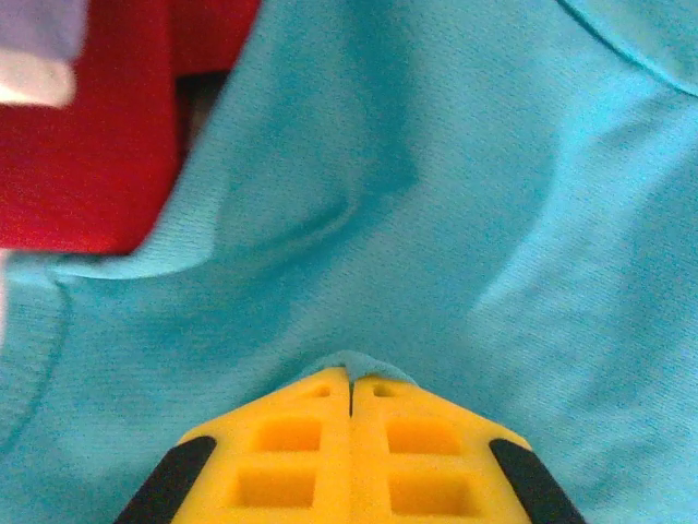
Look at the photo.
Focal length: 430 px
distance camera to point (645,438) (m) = 0.14
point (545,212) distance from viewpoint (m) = 0.12
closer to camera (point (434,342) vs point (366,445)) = point (366,445)
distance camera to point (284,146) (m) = 0.10
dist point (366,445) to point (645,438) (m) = 0.12
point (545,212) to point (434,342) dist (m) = 0.05
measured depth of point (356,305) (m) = 0.12
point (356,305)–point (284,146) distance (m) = 0.05
